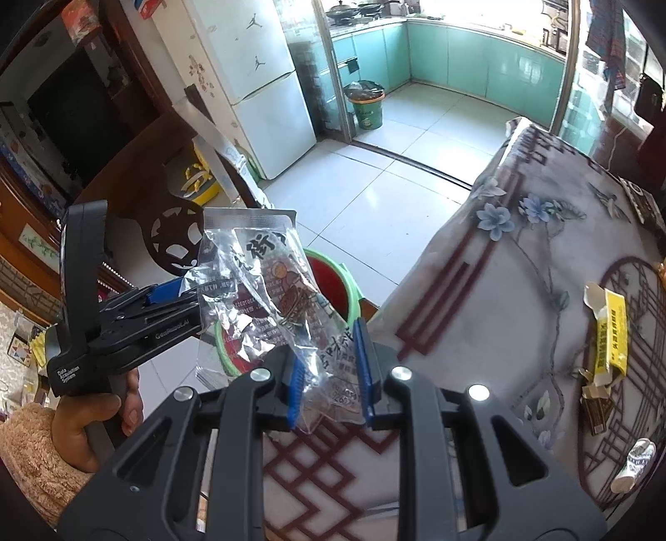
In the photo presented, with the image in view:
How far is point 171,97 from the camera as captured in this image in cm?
121.7

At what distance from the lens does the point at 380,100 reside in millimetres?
1559

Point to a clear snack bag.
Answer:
[266, 287]

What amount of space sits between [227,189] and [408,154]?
4.243ft

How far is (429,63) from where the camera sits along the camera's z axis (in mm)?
1846

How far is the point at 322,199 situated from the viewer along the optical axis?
1435mm

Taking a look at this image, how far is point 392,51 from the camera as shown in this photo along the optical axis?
172.2 centimetres

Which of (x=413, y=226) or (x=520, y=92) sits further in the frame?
(x=520, y=92)

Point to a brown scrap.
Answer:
(595, 410)

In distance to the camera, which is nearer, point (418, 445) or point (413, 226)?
point (418, 445)

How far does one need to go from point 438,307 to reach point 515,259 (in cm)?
12.9

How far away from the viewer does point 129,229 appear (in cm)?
181.4

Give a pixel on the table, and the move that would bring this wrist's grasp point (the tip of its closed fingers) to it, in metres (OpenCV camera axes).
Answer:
(479, 292), offset (0.170, 0.000, 0.130)

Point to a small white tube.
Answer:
(635, 465)

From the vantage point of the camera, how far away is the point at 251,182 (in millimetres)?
541

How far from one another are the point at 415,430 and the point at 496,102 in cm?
274.4

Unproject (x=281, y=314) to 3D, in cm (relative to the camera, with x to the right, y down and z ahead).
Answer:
(-2.4, 2.6, 11.9)

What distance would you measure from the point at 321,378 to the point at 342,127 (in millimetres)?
1816

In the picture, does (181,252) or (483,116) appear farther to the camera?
(483,116)

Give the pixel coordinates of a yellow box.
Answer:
(609, 333)

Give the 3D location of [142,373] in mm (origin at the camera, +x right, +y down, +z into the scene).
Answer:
(-1112, 663, 1093)

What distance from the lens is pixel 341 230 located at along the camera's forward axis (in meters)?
1.287
